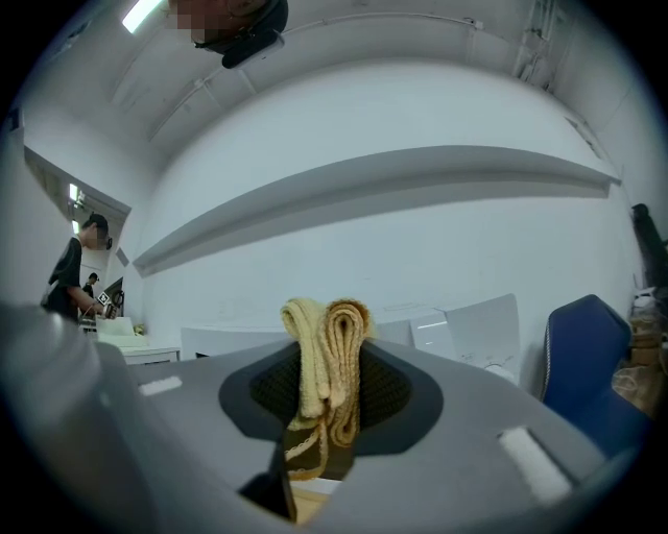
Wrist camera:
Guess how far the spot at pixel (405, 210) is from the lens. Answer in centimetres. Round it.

About 58 cm.

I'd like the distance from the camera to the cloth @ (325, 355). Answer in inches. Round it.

About 3 in.

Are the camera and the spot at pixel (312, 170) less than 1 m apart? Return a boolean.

True

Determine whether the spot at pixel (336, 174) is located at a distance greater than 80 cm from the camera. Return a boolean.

False

